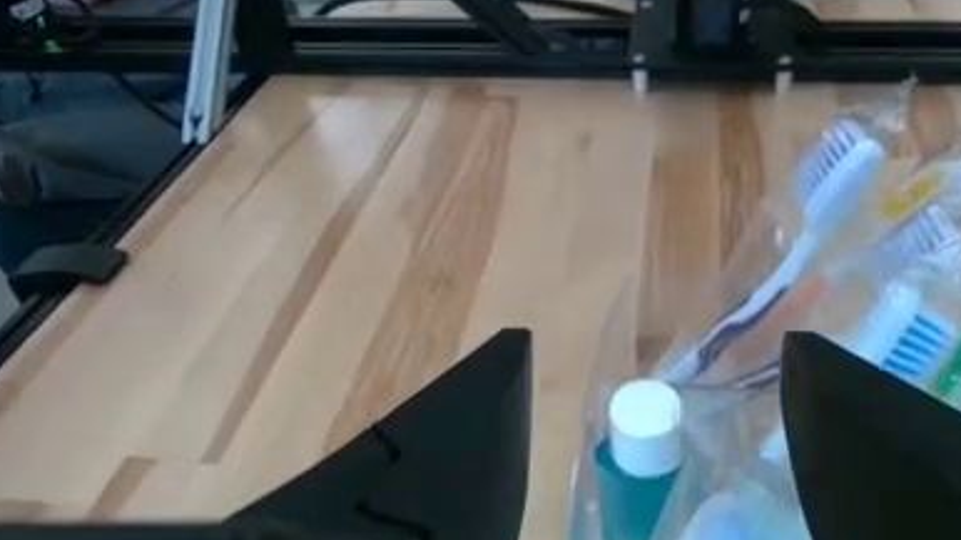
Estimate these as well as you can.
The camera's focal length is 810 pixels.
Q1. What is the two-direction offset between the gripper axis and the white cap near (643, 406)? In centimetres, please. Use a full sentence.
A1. In the tool frame, pointing the fingers straight at the white cap near (643, 406) calls for a shift of 0.8 centimetres to the right and 8.3 centimetres down.

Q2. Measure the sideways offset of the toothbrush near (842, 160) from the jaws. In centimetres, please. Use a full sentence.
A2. The horizontal offset in the image from the tool tip to the toothbrush near (842, 160) is 5.8 centimetres to the right.

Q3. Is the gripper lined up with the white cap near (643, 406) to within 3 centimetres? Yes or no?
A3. no

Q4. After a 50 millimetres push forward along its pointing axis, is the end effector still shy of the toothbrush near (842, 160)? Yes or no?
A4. yes

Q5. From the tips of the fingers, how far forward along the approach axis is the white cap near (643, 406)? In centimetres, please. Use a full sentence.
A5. The forward offset of the white cap near (643, 406) from the gripper's fingertips along the gripper's axis is 11.5 centimetres.

